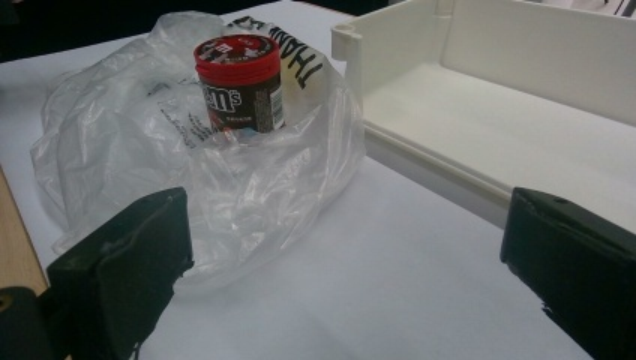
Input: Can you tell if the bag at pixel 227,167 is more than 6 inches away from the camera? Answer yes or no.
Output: Yes.
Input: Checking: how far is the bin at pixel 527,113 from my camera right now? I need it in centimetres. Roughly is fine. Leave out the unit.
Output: 31
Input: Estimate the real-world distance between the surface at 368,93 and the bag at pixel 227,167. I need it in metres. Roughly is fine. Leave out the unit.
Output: 0.18
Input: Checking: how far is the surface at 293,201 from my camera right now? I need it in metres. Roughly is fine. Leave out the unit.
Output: 0.19
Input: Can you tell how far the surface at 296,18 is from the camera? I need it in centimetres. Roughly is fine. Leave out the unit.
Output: 54
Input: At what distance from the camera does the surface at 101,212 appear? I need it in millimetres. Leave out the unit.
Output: 179
